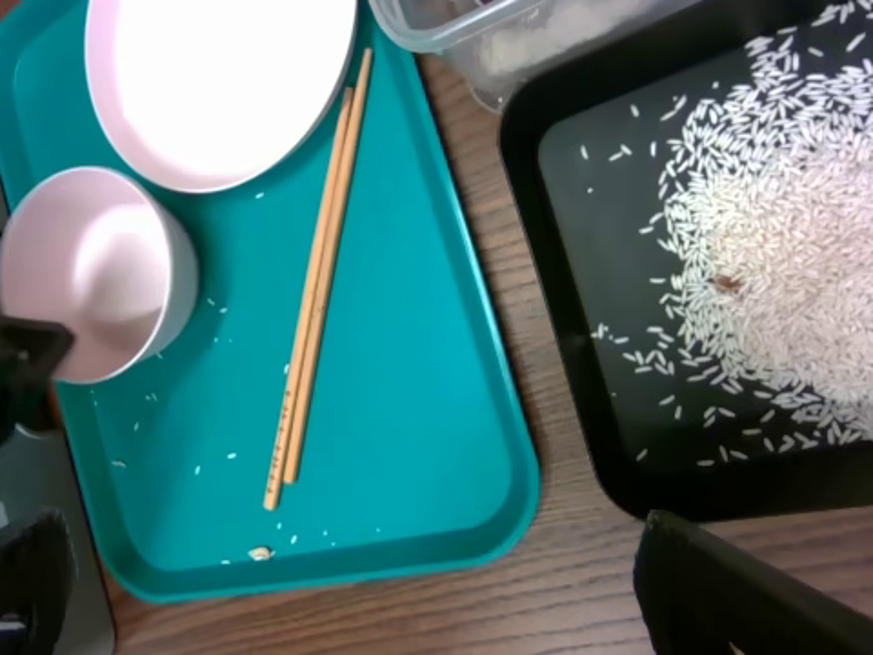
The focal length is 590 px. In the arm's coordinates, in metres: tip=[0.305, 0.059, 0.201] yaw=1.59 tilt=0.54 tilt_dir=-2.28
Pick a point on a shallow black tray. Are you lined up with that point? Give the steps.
Shallow black tray: at (862, 473)
Where the gripper would land: (530, 368)
Error right in the picture ≈ 0.126 m
Error up in the picture ≈ -0.031 m
Picture right, in the arm's axes = (cos(yaw), sin(yaw)) = (cos(1.59), sin(1.59)) = (-0.019, 1.000)
Picture up, in the arm's axes = (-sin(yaw), cos(yaw)) = (-1.000, -0.019)
Move = error right × picture right + error up × picture up = 0.126 × (-0.019, 1.000) + (-0.031) × (-1.000, -0.019) = (0.029, 0.127) m
Target = tip + move = (0.305, 0.059) + (0.029, 0.127) = (0.334, 0.186) m
Distance to move = √(0.029² + 0.127²) = 0.130 m
Lined up (within 0.02 m)? 0.130 ≥ 0.02, so no
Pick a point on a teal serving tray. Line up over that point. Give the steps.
Teal serving tray: at (411, 501)
Where the gripper would land: (530, 368)
Error right in the picture ≈ -0.059 m
Error up in the picture ≈ -0.076 m
Picture right, in the arm's axes = (cos(yaw), sin(yaw)) = (cos(1.59), sin(1.59)) = (-0.019, 1.000)
Picture up, in the arm's axes = (-sin(yaw), cos(yaw)) = (-1.000, -0.019)
Move = error right × picture right + error up × picture up = -0.059 × (-0.019, 1.000) + (-0.076) × (-1.000, -0.019) = (0.077, -0.058) m
Target = tip + move = (0.305, 0.059) + (0.077, -0.058) = (0.382, 0.001) m
Distance to move = √(0.077² + (-0.058)²) = 0.096 m
Lined up before moving (within 0.02 m)? 0.096 ≥ 0.02, so no
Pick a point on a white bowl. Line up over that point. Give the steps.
White bowl: at (95, 255)
Where the gripper would land: (530, 368)
Error right in the picture ≈ -0.274 m
Error up in the picture ≈ 0.056 m
Picture right, in the arm's axes = (cos(yaw), sin(yaw)) = (cos(1.59), sin(1.59)) = (-0.019, 1.000)
Picture up, in the arm's axes = (-sin(yaw), cos(yaw)) = (-1.000, -0.019)
Move = error right × picture right + error up × picture up = -0.274 × (-0.019, 1.000) + 0.056 × (-1.000, -0.019) = (-0.051, -0.275) m
Target = tip + move = (0.305, 0.059) + (-0.051, -0.275) = (0.254, -0.216) m
Distance to move = √((-0.051)² + (-0.275)²) = 0.280 m
Lined up before moving (within 0.02 m)? 0.280 ≥ 0.02, so no
